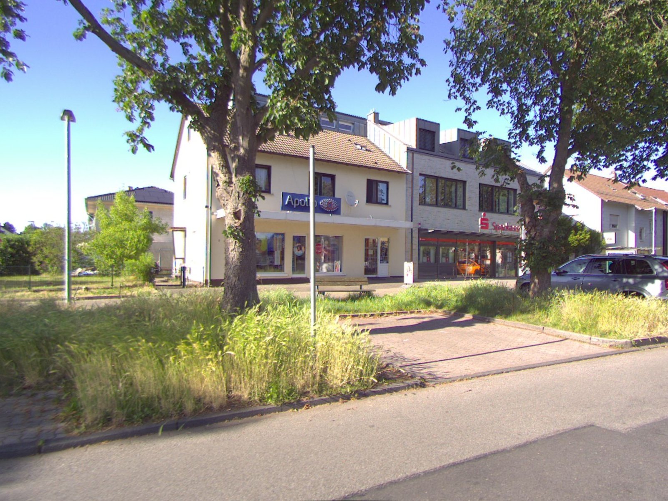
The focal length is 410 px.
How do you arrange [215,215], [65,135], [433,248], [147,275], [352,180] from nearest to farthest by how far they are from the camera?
[65,135]
[147,275]
[215,215]
[352,180]
[433,248]

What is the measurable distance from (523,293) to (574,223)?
89.0 feet

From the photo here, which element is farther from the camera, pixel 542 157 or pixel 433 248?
pixel 433 248

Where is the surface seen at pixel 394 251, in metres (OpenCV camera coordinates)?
(3.50, 0.09, 23.65)

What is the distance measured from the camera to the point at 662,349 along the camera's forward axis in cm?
709

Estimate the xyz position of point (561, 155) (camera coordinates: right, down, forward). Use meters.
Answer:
(6.11, -2.45, 10.79)

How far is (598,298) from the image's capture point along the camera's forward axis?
836 centimetres

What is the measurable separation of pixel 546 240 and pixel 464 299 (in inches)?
101

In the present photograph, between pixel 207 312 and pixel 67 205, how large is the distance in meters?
6.20

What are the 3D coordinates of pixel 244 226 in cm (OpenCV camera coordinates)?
(-152, -40, 710)

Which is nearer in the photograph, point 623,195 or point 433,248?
point 433,248

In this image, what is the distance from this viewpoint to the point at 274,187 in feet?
65.5

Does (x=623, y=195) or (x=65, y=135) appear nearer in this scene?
(x=65, y=135)

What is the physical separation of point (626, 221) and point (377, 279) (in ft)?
98.9

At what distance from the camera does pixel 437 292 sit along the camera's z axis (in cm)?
1347

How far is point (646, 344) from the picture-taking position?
7467mm

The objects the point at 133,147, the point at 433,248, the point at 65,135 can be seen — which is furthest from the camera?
the point at 433,248

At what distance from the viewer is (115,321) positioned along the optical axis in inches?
227

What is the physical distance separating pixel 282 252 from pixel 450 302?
10608mm

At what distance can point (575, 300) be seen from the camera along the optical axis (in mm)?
8710

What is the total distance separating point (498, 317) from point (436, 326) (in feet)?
5.94

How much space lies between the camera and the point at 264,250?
20139 millimetres

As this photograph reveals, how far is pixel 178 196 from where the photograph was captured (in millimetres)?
23597
